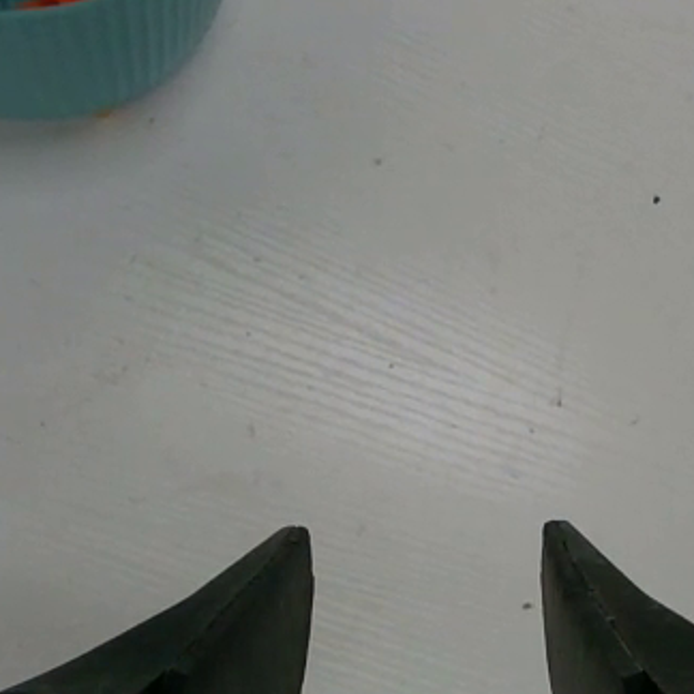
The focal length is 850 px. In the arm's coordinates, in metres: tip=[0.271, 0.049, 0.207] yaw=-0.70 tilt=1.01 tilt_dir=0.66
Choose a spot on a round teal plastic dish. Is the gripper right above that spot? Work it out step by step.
Round teal plastic dish: pixel (88, 56)
Spot straight below the gripper: (292, 532)
Gap right in the picture ≈ -0.069 m
Gap up in the picture ≈ 0.139 m
Picture right, in the arm's axes = (cos(yaw), sin(yaw)) = (cos(-0.70), sin(-0.70)) = (0.765, -0.644)
Picture up, in the arm's axes = (-sin(yaw), cos(yaw)) = (0.644, 0.765)
Move = gap right × picture right + gap up × picture up = -0.069 × (0.765, -0.644) + 0.139 × (0.644, 0.765) = (0.037, 0.151) m
New position = tip + move = (0.271, 0.049) + (0.037, 0.151) = (0.308, 0.200) m
Distance to move = √(0.037² + 0.151²) = 0.155 m
Lined up (within 0.02 m)? 0.155 ≥ 0.02, so no
